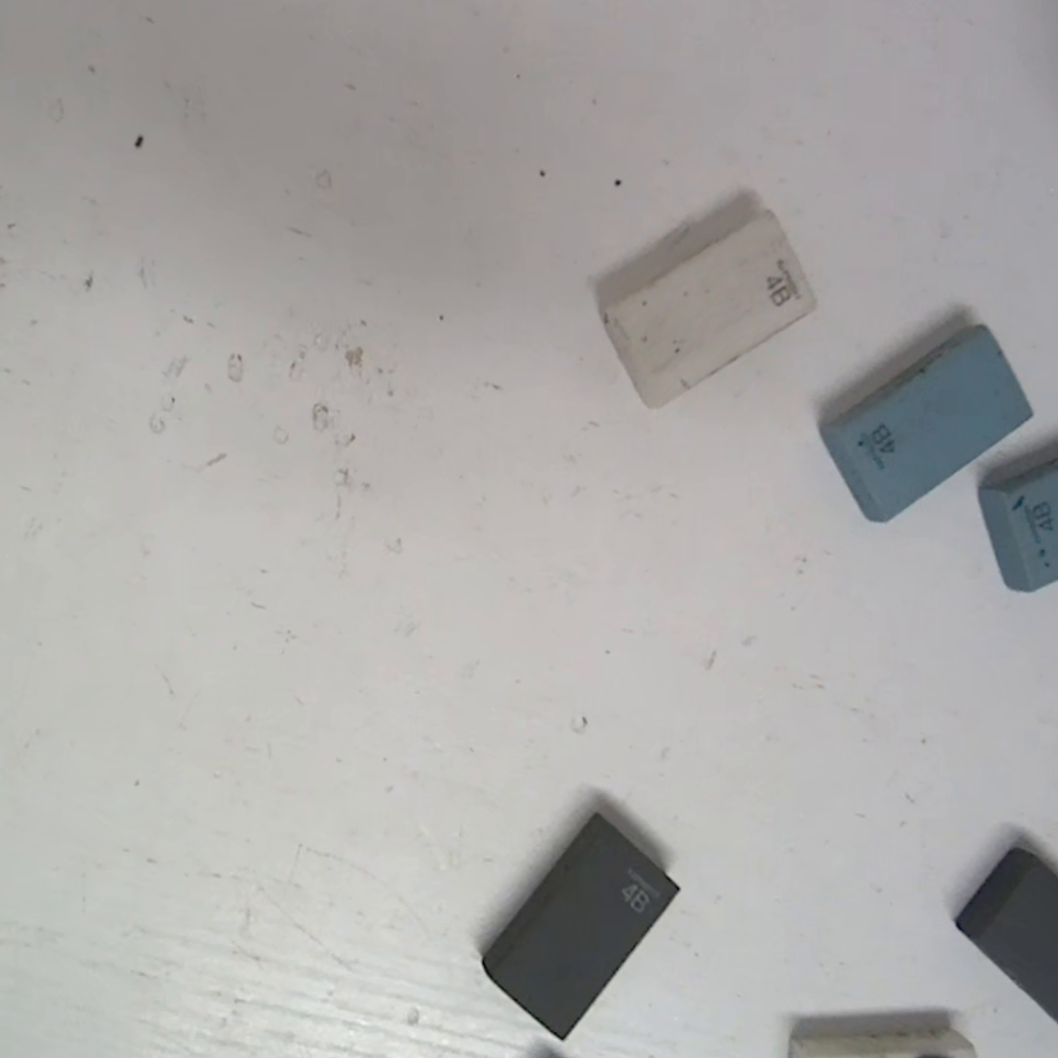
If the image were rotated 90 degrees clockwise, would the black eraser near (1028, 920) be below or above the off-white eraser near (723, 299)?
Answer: below
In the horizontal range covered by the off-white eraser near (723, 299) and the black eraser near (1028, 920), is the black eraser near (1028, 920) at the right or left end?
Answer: right
